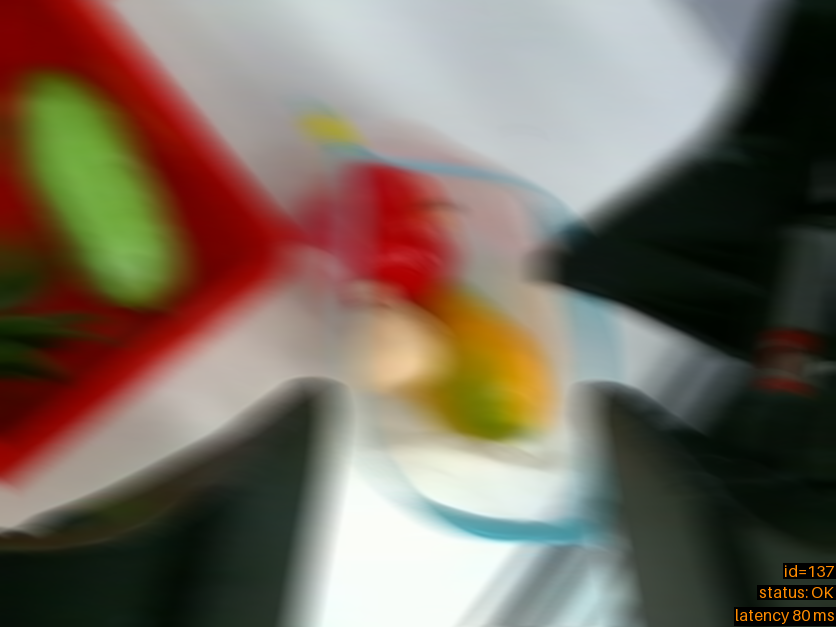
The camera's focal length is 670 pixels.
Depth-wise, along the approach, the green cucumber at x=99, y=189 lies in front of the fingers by 160 mm.
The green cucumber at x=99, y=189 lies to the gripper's left.
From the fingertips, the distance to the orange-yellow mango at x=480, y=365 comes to 195 mm.
